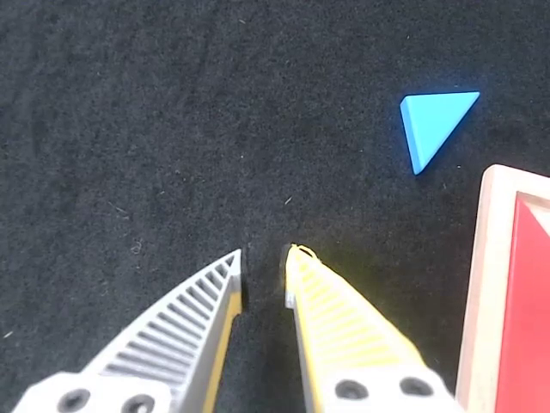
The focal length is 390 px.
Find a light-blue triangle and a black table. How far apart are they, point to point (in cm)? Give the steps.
Light-blue triangle: pixel (434, 125), depth ≈ 16.3 cm
Black table: pixel (130, 129), depth ≈ 16.9 cm
Gap in the image plane ≈ 12.8 cm
Depth gap = 16.9 - 16.3 = 0.6 cm
Total distance = √(gap in the image plane² + depth gap²) = √(12.8² + 0.6²) = 12.8 cm
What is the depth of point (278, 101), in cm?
17.5
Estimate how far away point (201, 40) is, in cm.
18.3
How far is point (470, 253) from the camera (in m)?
0.157
